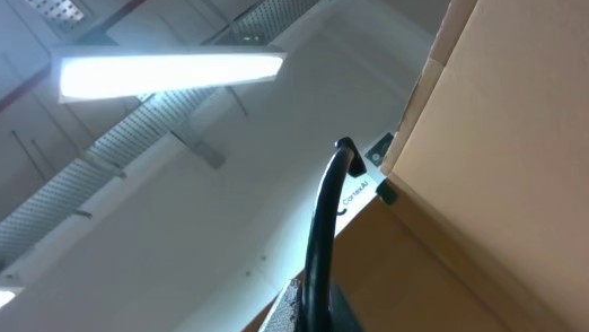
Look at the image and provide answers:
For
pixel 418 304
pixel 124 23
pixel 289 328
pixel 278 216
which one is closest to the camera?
pixel 289 328

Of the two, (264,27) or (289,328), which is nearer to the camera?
(289,328)

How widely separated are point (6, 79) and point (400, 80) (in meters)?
2.104

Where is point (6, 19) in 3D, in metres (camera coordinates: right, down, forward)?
(-1.268, -0.645, 1.664)

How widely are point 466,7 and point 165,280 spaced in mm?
2345

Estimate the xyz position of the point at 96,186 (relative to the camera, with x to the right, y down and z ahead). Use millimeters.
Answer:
(-1056, 111, 2008)

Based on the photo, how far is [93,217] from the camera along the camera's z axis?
2.506m

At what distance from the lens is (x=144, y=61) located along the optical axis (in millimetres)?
1421

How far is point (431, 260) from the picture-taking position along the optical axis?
954mm

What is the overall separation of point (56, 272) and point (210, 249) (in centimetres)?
108.2

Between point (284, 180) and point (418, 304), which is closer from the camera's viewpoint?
point (418, 304)

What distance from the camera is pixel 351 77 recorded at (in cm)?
244.2

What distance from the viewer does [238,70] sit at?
6.114ft

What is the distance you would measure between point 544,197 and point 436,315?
0.456 metres

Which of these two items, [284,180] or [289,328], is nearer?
[289,328]

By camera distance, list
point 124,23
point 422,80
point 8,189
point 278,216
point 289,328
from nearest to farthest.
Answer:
1. point 289,328
2. point 422,80
3. point 124,23
4. point 8,189
5. point 278,216

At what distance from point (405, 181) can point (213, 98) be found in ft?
5.427

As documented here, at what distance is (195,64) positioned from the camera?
1.619 m

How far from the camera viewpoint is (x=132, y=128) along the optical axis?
1.826m

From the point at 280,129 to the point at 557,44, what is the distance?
2097 millimetres

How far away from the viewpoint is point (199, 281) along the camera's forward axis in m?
2.313

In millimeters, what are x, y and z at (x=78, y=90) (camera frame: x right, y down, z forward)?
(-771, -269, 1341)

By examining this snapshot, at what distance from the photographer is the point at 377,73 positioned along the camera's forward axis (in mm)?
2405
